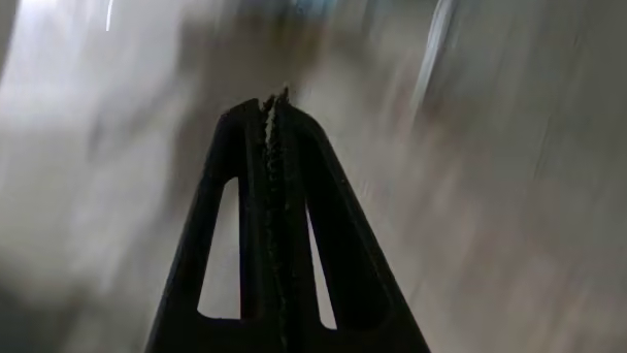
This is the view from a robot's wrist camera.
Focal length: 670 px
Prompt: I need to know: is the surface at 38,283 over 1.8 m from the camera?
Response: nope

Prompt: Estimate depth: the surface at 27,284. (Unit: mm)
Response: 713 mm

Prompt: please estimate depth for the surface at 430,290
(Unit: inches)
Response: 32.2 in

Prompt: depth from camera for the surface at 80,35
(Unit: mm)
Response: 648 mm

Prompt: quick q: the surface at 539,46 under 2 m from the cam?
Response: yep

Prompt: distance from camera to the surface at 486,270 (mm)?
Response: 831 mm

